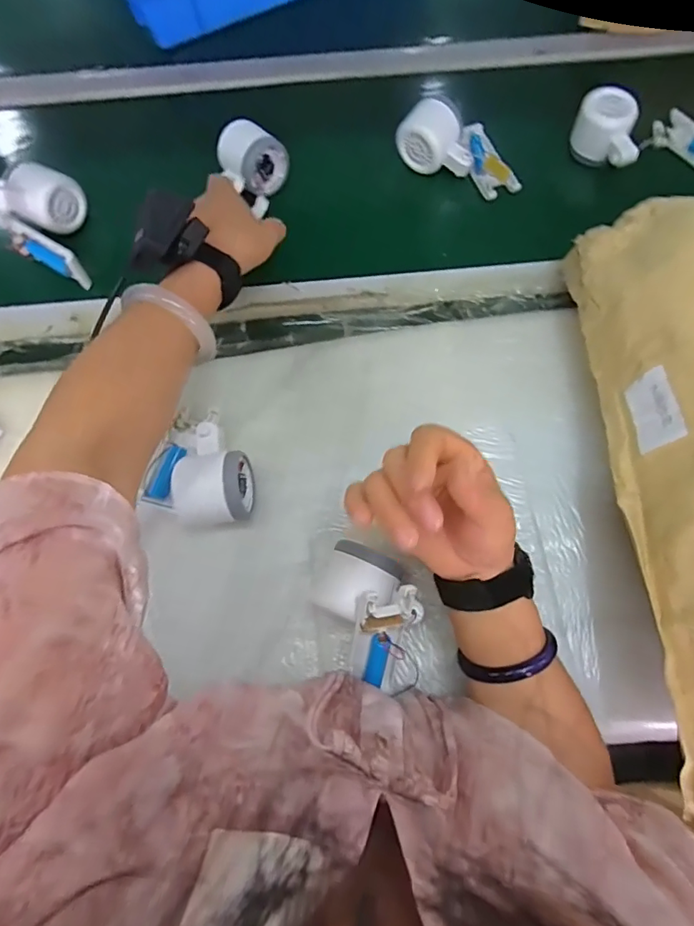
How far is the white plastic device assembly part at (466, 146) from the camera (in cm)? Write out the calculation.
Opposite edges: (406, 115), (518, 191)
Real size ≈ 15.0 cm
Size in the image = √((518 - 406)² + (191 - 115)²) = 135 px
Focal length ≈ 490 px
Distance from the camera = focal length × real size / size in the image = 490 × 15.0 / 135 = 54.4 cm
